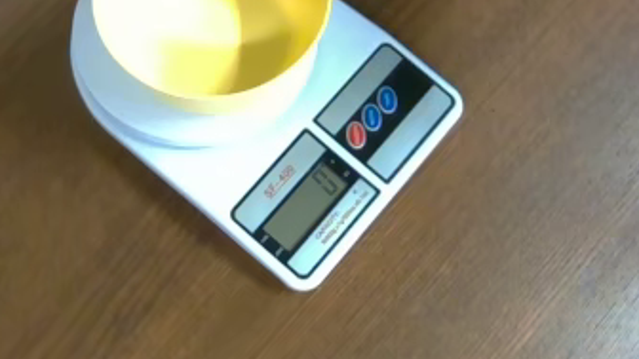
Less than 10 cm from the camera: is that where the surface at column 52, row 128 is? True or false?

false

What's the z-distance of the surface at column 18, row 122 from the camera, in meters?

approximately 0.363 m

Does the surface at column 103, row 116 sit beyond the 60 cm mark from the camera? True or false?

false

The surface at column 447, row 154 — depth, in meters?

approximately 0.387 m

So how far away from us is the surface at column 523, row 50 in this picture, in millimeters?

approximately 416 mm

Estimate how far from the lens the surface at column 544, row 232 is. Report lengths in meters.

approximately 0.379 m

